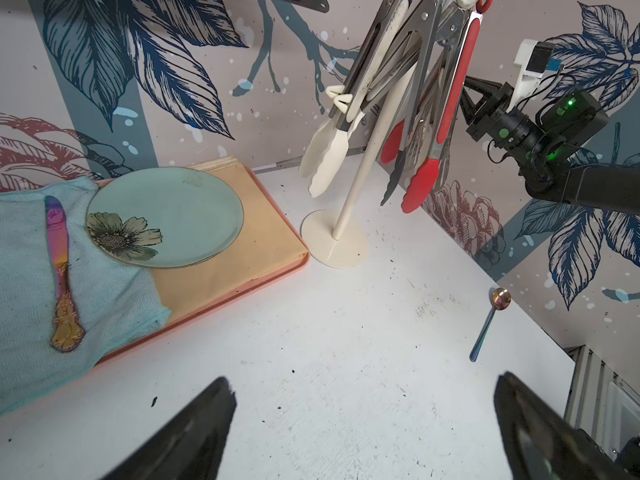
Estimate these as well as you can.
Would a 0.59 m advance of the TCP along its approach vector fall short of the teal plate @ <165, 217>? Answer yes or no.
no

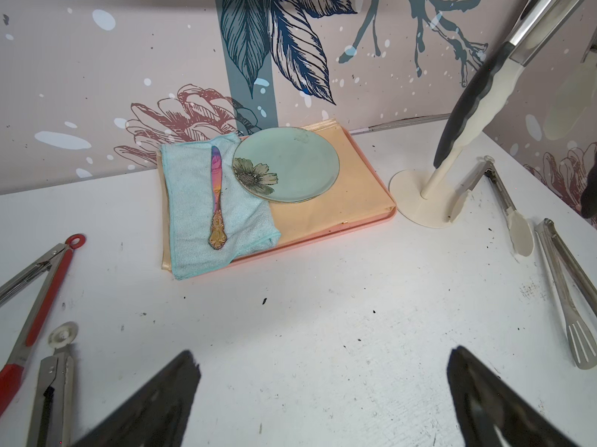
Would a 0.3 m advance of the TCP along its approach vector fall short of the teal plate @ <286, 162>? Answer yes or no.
yes

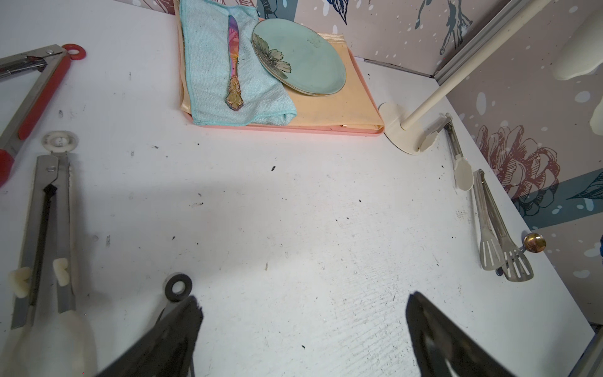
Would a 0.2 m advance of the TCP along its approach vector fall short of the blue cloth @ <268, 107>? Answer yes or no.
yes

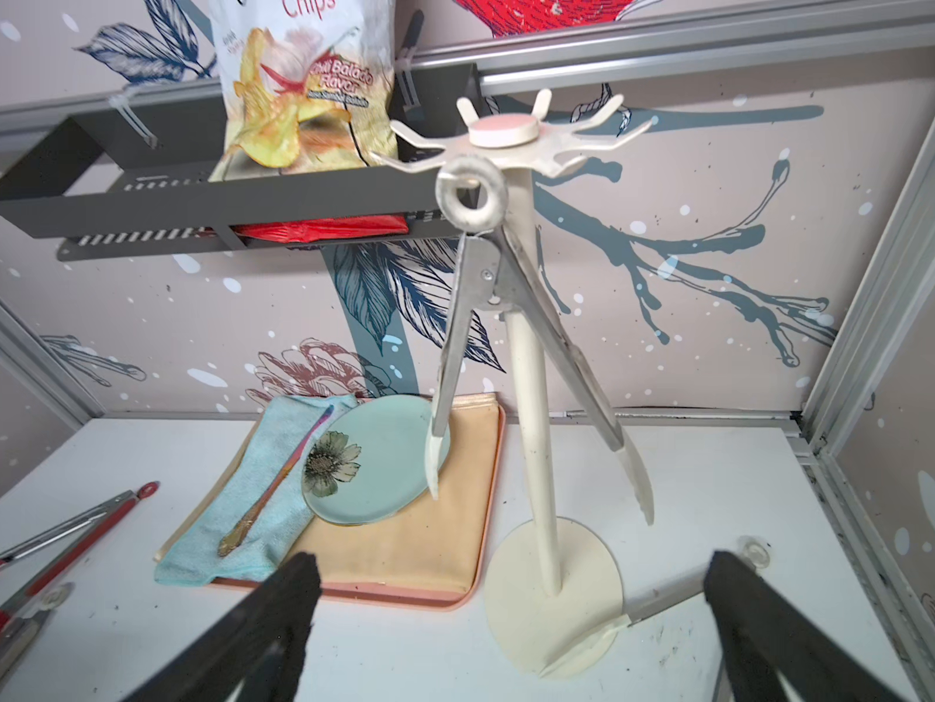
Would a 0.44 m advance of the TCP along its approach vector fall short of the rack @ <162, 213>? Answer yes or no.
no

